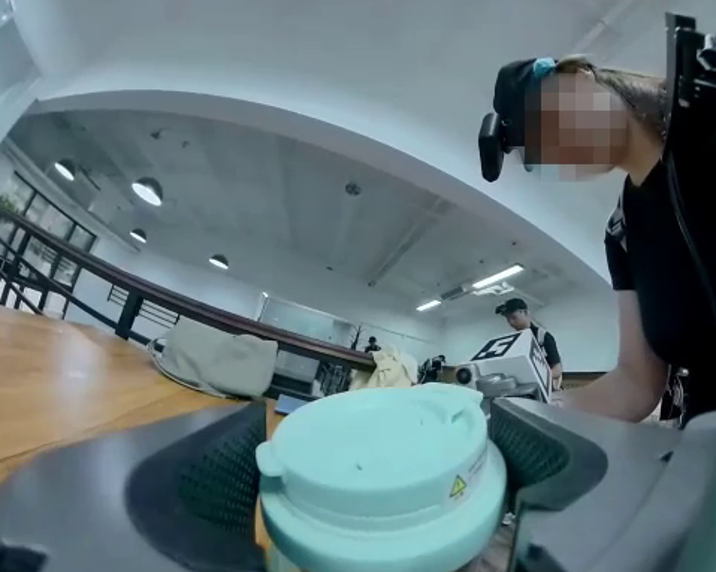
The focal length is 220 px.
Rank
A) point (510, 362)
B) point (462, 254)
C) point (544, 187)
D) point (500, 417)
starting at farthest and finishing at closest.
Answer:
point (462, 254) → point (544, 187) → point (510, 362) → point (500, 417)

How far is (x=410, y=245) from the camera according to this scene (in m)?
4.27

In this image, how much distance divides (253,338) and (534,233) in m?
1.93

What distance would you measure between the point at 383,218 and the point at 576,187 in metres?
2.88

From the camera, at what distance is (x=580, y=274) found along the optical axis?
1586 millimetres

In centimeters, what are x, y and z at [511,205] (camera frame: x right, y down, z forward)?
(107.9, -59.2, 133.5)

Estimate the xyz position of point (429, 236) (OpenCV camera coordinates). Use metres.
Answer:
(1.265, -0.894, 3.835)

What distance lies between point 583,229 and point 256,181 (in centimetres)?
483.4

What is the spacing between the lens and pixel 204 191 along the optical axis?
432.0cm

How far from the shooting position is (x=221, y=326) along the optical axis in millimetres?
823

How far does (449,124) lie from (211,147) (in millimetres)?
3758

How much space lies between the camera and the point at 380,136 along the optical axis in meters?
1.23

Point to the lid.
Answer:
[377,486]

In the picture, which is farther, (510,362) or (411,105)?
(411,105)

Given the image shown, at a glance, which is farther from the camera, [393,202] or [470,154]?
[393,202]

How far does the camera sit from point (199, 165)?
357.7 cm

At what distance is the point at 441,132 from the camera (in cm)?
138.8

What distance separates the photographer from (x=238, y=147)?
10.247 feet
